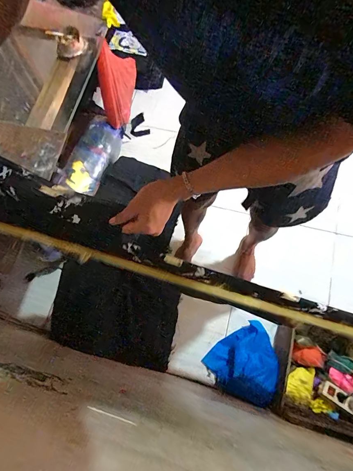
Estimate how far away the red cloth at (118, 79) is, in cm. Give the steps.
Opposite edges: (105, 40), (113, 127)
Physical size ≈ 44.1 cm
Size in the image = √((113 - 105)² + (127 - 40)²) = 87 px
Focal length ≈ 280 px
Distance = focal length × physical size / size in the image = 280 × 44.1 / 87 = 141.9 cm
